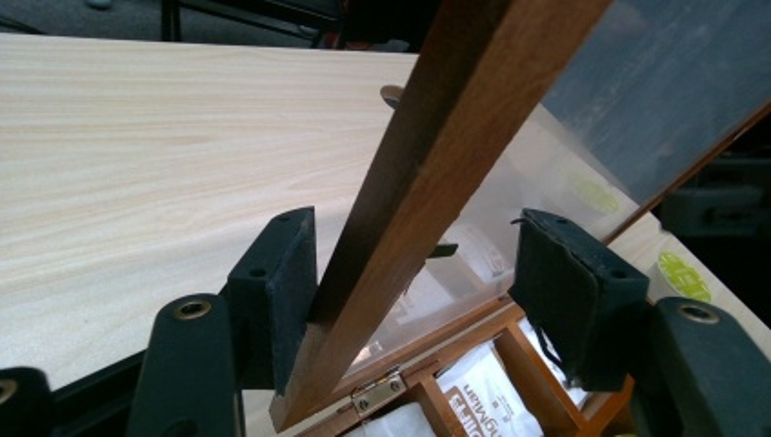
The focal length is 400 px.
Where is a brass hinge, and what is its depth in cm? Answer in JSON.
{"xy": [375, 394], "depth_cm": 15.9}
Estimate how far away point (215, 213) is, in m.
0.239
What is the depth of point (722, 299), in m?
0.413
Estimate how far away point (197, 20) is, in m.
1.325
